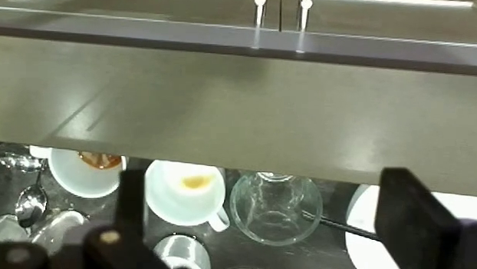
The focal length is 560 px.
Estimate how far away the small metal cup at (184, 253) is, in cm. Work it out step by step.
Real size ~ 7.0 cm
Endpoints: (159, 242), (210, 264)
Apparent size = sqrt((210 - 159)**2 + (264 - 242)**2) = 56 px
Depth = focal length * real size / apparent size = 560 * 7.0 / 56 = 70.0 cm
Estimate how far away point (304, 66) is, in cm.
42.2
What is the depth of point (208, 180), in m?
0.669
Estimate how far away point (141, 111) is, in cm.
46.1
